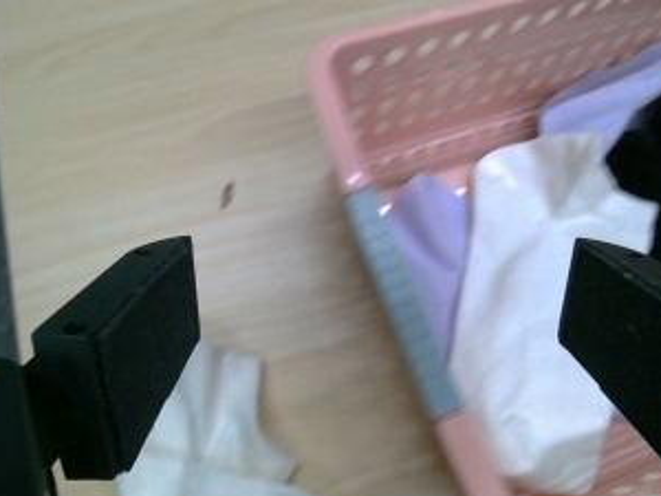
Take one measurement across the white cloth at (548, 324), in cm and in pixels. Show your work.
Actual size ~ 16.7 cm
Endpoints: (529, 487), (572, 135)
Apparent size = sqrt((572 - 529)**2 + (487 - 135)**2) = 355 px
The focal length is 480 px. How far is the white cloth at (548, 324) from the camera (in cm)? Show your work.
Depth = focal length * actual size / apparent size = 480 * 16.7 / 355 = 22.6 cm
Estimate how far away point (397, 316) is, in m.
0.15
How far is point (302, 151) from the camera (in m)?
0.26
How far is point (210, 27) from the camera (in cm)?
28.5
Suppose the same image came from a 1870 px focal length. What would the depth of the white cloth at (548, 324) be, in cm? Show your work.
Depth = focal length * actual size / apparent size = 1870 * 16.7 / 355 = 88.0 cm
